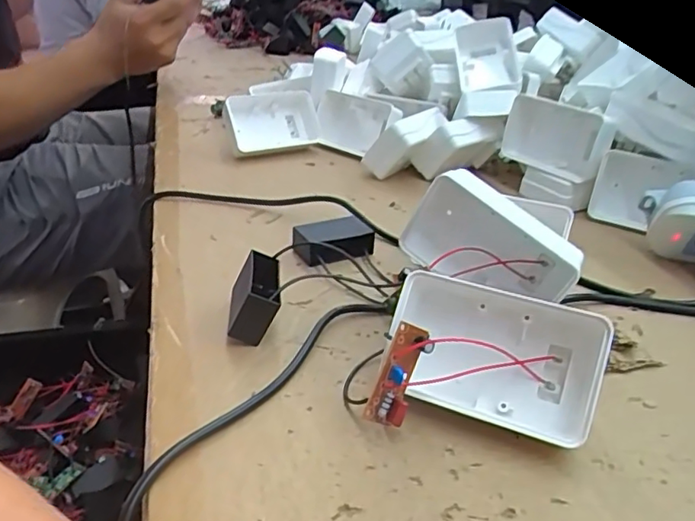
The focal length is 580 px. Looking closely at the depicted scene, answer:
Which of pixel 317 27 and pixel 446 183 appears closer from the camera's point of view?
pixel 446 183

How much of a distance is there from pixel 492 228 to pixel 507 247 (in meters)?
0.013

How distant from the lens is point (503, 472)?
238 millimetres

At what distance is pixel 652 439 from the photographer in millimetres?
256

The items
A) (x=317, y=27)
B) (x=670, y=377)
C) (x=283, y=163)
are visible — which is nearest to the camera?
(x=670, y=377)

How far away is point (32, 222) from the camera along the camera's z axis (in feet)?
2.805

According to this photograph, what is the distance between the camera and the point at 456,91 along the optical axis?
60.4cm

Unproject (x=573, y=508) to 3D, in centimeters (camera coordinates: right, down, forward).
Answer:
(8.7, 9.6, 22.5)

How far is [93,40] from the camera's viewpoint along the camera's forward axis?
2.472 ft

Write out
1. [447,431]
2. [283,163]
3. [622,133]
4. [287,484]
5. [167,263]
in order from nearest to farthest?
[287,484] → [447,431] → [167,263] → [622,133] → [283,163]

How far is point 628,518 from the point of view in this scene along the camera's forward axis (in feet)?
0.728

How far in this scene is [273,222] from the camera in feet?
1.460

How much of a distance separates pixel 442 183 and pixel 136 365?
0.561 m

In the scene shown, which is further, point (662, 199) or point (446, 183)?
point (662, 199)

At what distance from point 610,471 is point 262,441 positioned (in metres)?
0.145

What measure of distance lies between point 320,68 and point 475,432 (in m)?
0.470

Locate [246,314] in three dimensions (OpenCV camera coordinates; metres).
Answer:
(-0.051, 0.028, 0.296)

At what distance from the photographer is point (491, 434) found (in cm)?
24.8

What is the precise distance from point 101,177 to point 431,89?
0.533 metres

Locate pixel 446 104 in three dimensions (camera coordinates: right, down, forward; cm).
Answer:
(10.1, -15.8, 59.2)

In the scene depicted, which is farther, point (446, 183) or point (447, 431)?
point (446, 183)

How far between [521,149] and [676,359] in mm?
262

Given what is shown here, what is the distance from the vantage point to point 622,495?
0.231 m
